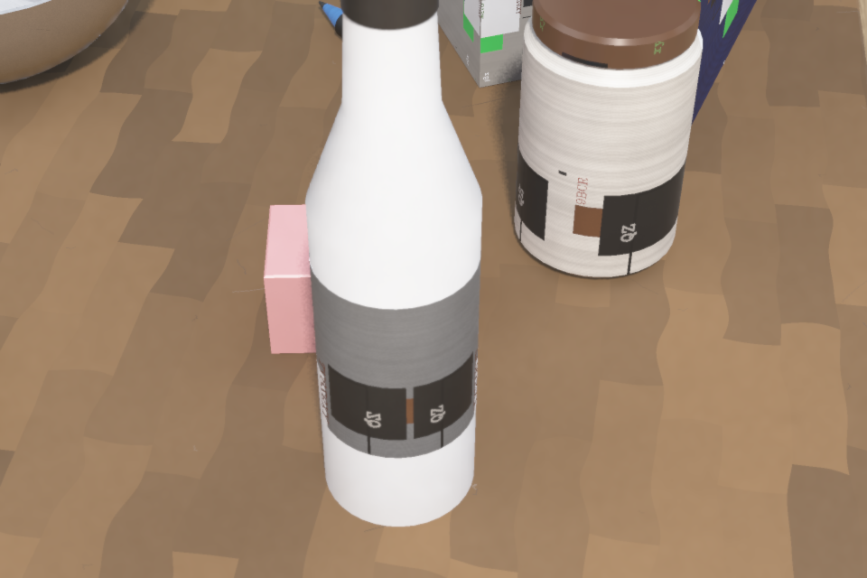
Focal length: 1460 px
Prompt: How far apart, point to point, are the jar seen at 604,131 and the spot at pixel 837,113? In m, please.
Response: About 0.215 metres.

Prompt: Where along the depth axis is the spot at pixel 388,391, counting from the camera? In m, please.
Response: It's about 0.513 metres away.

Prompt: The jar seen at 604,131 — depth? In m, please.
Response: I'd say 0.609 metres.

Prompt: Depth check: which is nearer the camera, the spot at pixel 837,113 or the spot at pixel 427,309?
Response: The spot at pixel 427,309 is nearer.

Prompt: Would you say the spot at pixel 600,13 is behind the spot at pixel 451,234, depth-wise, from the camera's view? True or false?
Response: True

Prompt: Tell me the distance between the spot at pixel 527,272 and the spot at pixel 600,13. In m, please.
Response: Roughly 0.132 metres in a straight line.

